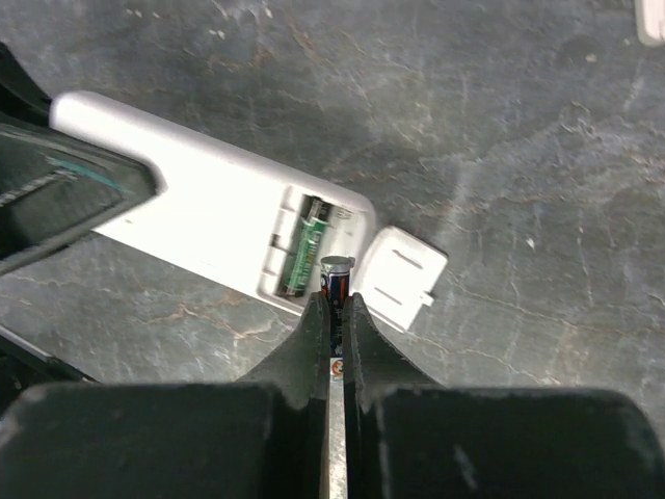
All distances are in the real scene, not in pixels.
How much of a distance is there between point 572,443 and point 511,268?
7.19 inches

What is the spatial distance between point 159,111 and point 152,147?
0.12m

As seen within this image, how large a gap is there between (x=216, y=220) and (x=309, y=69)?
0.10 m

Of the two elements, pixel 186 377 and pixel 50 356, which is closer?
pixel 186 377

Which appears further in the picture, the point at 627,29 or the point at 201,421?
the point at 627,29

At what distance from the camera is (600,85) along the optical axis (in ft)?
0.55

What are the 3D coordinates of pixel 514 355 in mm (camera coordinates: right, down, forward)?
(87, 50, 212)

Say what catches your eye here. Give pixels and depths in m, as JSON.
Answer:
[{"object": "dark battery", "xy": [337, 284], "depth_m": 0.134}, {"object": "loose white battery cover", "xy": [403, 277], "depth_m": 0.224}, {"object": "remote", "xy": [218, 222], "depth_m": 0.173}]

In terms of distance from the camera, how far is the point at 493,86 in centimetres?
18.4

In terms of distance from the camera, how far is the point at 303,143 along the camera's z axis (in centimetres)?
23.3

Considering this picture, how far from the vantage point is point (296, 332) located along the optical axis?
109 mm

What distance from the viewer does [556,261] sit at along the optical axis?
0.19 m

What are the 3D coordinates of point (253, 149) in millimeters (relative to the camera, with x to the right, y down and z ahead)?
(-43, -55, 248)

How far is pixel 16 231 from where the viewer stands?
0.602 feet

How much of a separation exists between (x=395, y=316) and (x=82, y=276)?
0.26 meters

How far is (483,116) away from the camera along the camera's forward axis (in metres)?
0.19

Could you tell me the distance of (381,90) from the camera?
206 mm

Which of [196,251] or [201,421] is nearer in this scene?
[201,421]
